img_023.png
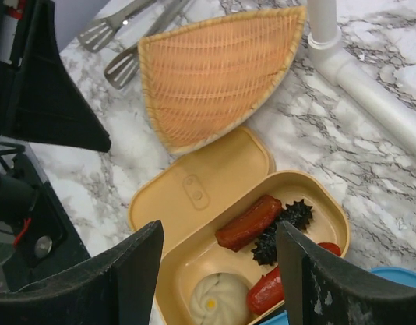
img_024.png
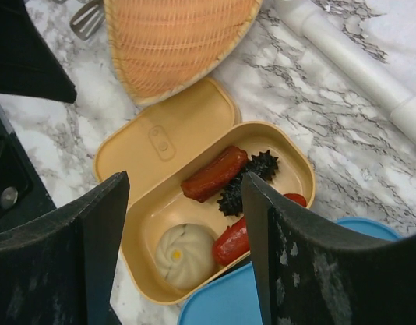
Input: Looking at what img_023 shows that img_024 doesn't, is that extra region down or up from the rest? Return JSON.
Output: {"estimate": "up"}
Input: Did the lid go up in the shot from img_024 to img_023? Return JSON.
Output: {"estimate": "no"}
